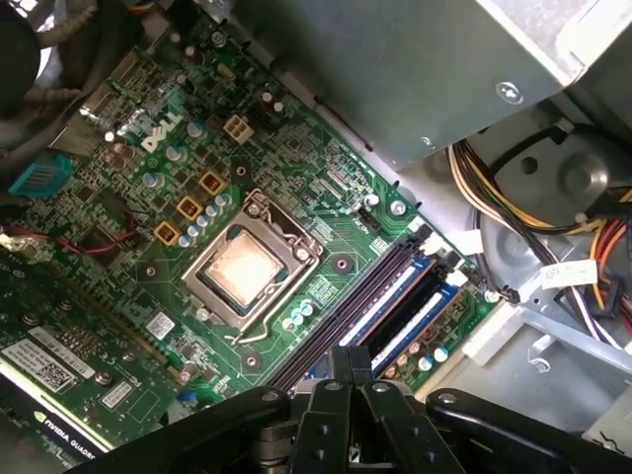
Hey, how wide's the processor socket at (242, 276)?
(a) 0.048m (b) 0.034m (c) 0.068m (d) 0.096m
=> (c)
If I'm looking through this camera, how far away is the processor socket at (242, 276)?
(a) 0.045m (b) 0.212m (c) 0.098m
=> (b)
